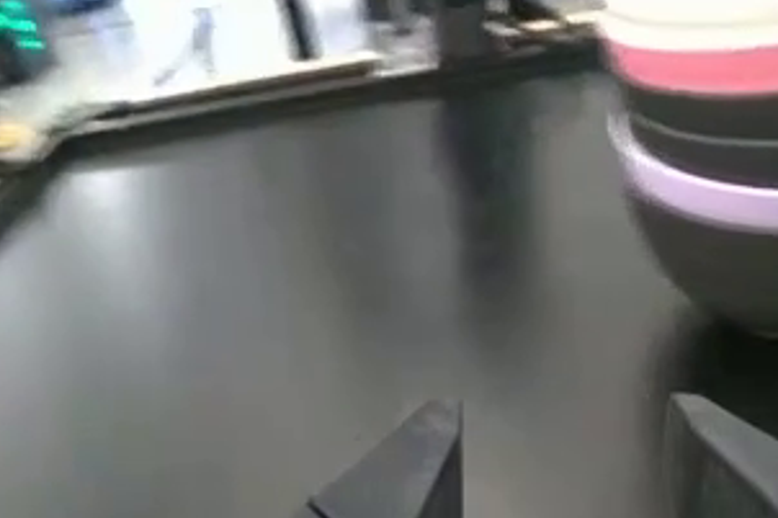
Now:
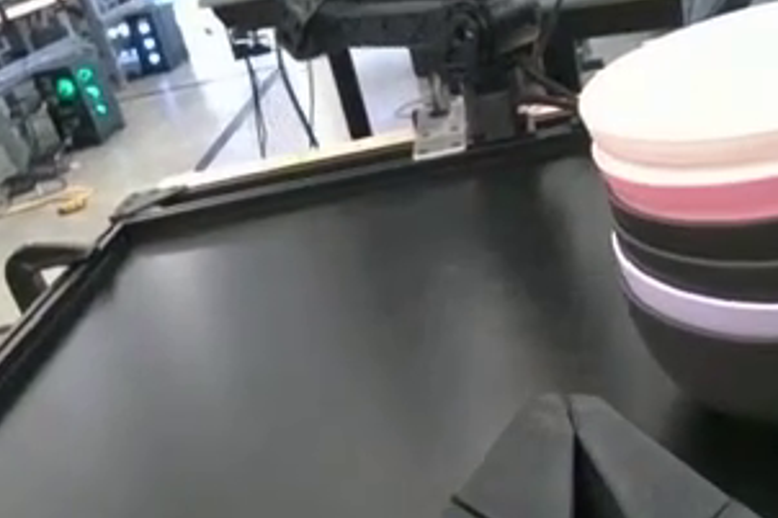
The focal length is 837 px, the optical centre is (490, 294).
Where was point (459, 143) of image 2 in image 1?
[427, 60]
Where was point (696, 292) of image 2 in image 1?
[711, 177]
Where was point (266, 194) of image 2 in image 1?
[215, 111]
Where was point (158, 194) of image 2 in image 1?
[97, 108]
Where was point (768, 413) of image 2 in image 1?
out of view
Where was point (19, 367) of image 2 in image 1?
out of view
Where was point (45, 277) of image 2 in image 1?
out of view
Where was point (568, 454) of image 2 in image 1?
on the gripper
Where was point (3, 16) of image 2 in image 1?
out of view
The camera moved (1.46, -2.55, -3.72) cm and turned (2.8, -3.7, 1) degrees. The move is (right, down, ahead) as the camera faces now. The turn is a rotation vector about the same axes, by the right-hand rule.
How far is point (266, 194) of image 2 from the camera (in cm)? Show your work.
Same point in image 1: (215, 111)
Lens distortion: small
Corrected for the turn = (215, 111) rotated by (-2.8, 3.7, -1) degrees = (273, 161)
Shift in y = 161 - 194 = -33 px
Pixels from centre = 161 - 294 = -133 px
Depth = (focal length · move down - pixels from centre · move ahead) / shift = (837 · (-2.55) - (-133) · (-3.72)) / (-33) = (-2134.35 - 494.76) / (-33) = -2629.11 / (-33) = 79.7 cm
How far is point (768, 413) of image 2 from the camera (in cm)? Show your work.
Same point in image 1: out of view, so can't triangulate
Depth by eye ≈ 34.2 cm
